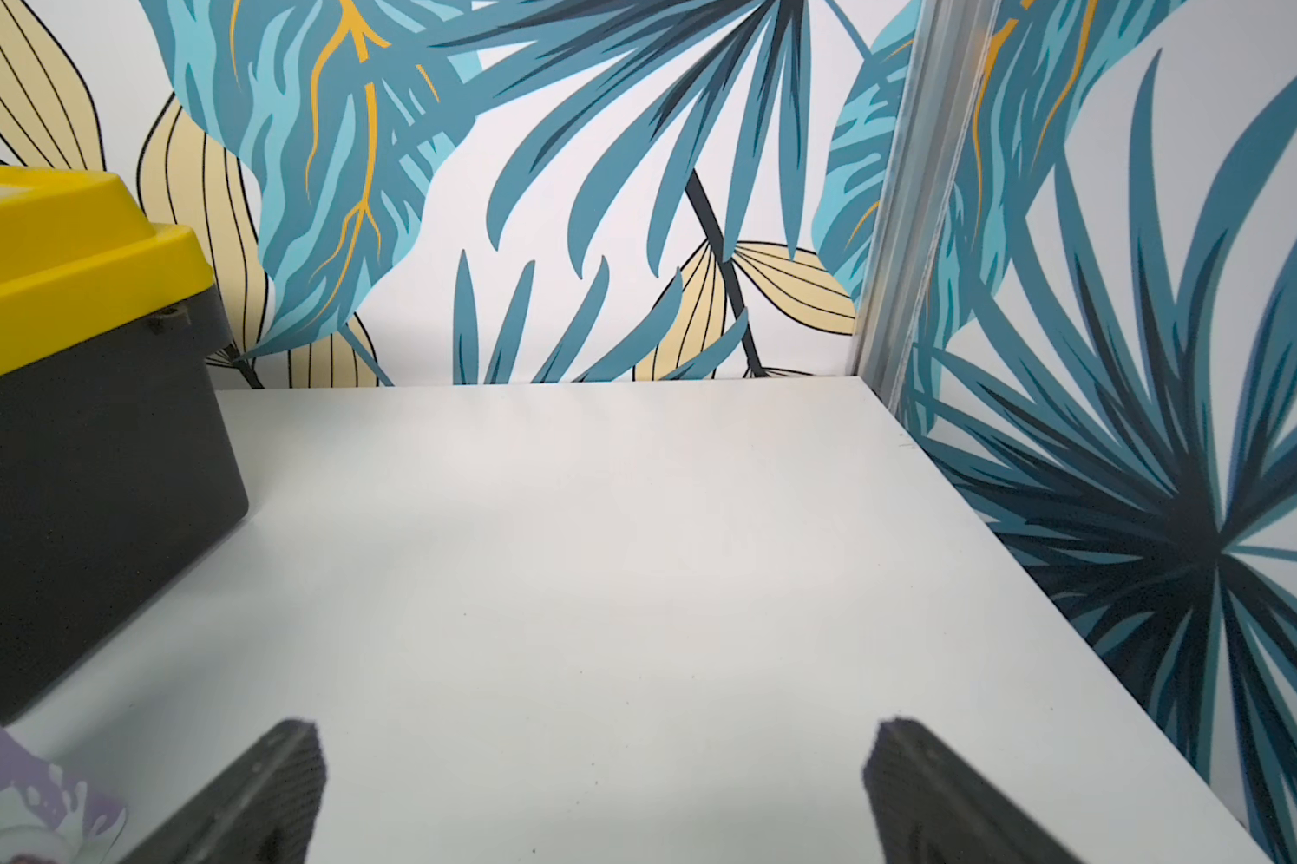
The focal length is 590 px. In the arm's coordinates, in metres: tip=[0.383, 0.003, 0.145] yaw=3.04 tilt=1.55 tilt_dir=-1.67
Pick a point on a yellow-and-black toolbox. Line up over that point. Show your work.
Yellow-and-black toolbox: at (46, 444)
Going straight down, the gripper lands: below the image
Error right in the image ≈ -0.219 m
Error up in the image ≈ 0.136 m
Image right, in the arm's axes = (cos(yaw), sin(yaw)) = (cos(3.04), sin(3.04)) = (-0.995, 0.101)
Image up, in the arm's axes = (-sin(yaw), cos(yaw)) = (-0.101, -0.995)
Move = error right × image right + error up × image up = -0.219 × (-0.995, 0.101) + 0.136 × (-0.101, -0.995) = (0.204, -0.157) m
Goal = tip + move = (0.383, 0.003) + (0.204, -0.157) = (0.587, -0.154) m
Length of the move = √(0.204² + (-0.157)²) = 0.257 m
Lined up already (within 0.02 m)? 0.257 ≥ 0.02, so no
